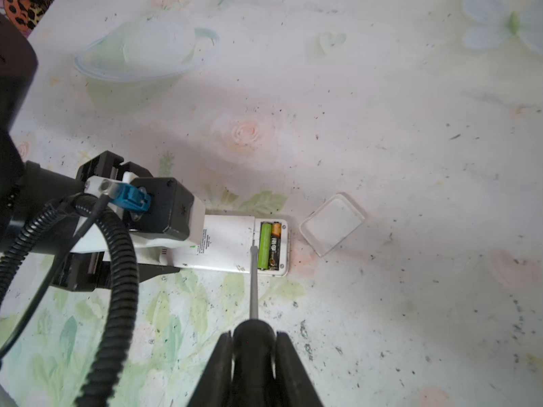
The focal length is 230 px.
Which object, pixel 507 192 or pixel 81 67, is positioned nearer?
pixel 507 192

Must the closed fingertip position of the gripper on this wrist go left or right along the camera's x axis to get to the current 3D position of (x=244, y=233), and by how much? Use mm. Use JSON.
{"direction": "left", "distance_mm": 20}

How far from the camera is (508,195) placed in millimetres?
225

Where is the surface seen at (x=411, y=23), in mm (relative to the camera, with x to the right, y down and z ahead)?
(168, -205, 306)

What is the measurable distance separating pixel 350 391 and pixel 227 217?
18.3 centimetres

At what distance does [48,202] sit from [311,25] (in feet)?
1.182

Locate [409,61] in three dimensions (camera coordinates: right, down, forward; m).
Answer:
(0.158, -0.153, 0.288)

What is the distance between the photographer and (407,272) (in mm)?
214

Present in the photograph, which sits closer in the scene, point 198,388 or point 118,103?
point 198,388

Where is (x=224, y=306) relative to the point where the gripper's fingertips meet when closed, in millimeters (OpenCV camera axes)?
(-40, 43, 133)

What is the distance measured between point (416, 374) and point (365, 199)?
14.5 centimetres

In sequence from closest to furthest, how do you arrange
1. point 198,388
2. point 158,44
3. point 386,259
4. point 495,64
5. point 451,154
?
point 198,388
point 386,259
point 451,154
point 495,64
point 158,44

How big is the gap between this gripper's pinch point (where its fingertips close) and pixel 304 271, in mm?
140

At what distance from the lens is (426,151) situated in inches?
9.81

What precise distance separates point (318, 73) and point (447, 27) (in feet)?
0.495

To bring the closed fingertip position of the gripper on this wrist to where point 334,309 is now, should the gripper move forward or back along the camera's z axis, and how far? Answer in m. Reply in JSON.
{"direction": "forward", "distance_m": 0.120}

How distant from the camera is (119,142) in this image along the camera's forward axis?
0.316m

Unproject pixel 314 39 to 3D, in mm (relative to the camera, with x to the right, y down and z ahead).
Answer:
(55, -206, 323)

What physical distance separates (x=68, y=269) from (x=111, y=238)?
0.103m

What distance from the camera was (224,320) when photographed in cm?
21.9

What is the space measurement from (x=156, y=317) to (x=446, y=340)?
0.268 meters

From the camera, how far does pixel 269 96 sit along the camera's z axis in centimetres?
30.2

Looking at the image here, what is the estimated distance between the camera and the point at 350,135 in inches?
10.50

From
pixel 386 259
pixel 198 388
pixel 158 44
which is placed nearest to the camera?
pixel 198 388

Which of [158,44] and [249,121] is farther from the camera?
[158,44]

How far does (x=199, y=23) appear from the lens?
372 millimetres

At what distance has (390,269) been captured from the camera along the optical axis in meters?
0.216
